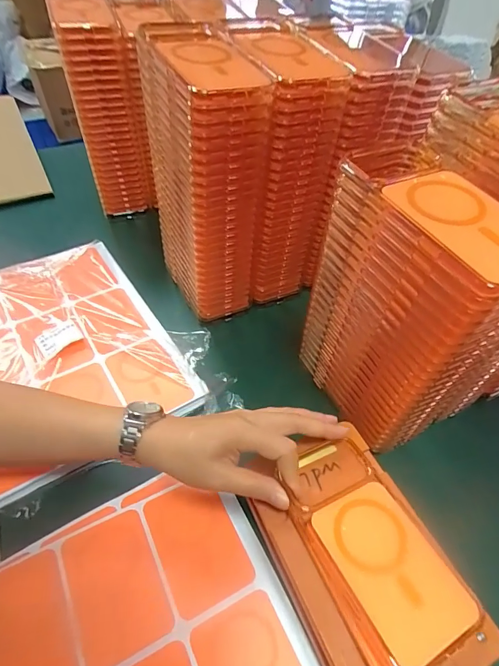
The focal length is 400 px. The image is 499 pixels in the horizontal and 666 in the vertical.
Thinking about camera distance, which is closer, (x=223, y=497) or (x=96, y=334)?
(x=223, y=497)

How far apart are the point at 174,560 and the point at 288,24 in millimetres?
581

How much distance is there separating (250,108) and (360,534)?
1.187 feet

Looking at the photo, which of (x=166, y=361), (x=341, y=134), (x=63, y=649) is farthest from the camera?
(x=166, y=361)

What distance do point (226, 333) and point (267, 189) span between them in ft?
0.658

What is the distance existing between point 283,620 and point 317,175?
0.435 m

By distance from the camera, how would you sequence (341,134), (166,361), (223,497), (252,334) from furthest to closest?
(252,334), (166,361), (341,134), (223,497)

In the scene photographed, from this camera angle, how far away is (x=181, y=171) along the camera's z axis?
417mm

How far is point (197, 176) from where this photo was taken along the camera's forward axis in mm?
399

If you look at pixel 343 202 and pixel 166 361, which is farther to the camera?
pixel 166 361

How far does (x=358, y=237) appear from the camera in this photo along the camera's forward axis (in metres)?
0.323

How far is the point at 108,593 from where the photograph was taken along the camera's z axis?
0.327 m

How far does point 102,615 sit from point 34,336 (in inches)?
13.25

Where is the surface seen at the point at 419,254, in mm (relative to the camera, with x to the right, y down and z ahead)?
(113, -51, 264)

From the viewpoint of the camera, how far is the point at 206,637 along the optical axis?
0.999ft

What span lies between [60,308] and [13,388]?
0.214 m

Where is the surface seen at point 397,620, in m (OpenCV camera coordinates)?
(0.097, 0.189, 0.245)

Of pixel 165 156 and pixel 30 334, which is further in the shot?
pixel 30 334

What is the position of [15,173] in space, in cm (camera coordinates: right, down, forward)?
(-53.5, -36.2, 97.1)

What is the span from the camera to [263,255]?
51.2 cm

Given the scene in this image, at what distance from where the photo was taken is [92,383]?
1.545ft

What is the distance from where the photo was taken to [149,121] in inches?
18.47

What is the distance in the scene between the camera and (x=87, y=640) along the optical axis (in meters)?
0.303
